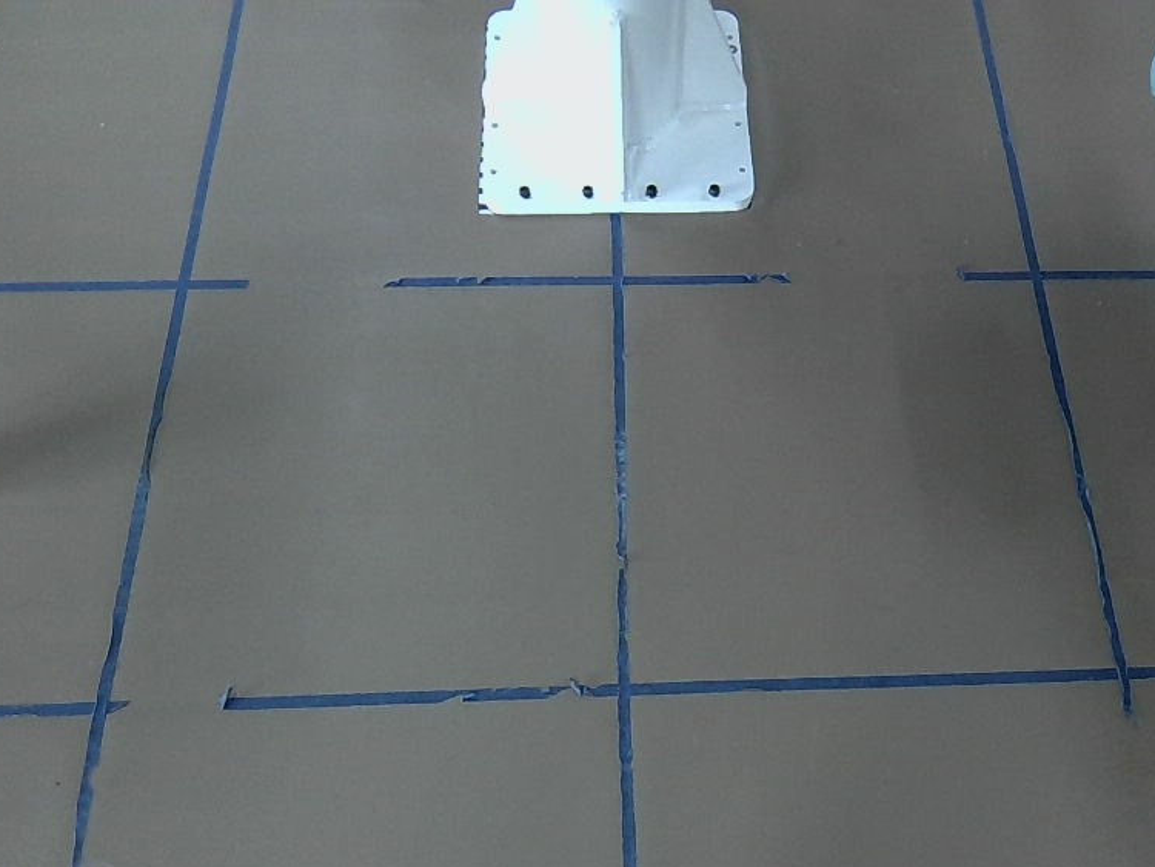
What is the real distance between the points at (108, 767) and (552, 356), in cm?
48.9
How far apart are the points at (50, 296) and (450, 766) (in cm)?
58.4
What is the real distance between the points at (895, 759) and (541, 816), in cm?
27.3
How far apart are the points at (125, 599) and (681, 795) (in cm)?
46.9
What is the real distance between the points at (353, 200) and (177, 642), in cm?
45.4
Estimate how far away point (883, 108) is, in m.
1.105
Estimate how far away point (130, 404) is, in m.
0.921
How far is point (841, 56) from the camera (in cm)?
113.2
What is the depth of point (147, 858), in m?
0.768
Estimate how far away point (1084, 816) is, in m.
0.812
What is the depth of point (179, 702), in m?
0.815
